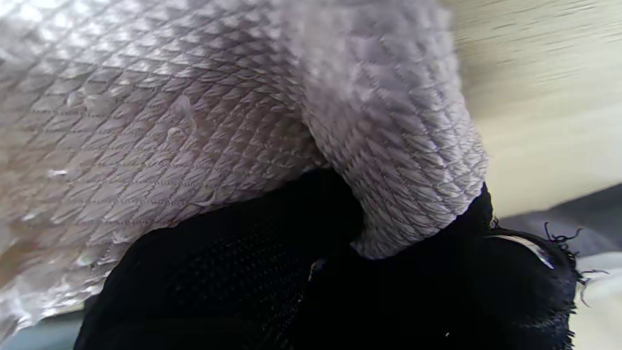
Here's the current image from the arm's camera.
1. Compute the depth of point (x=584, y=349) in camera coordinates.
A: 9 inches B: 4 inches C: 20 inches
C
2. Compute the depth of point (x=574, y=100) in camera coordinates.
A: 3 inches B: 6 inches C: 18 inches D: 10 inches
B
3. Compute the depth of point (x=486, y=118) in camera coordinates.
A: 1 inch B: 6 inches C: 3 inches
B
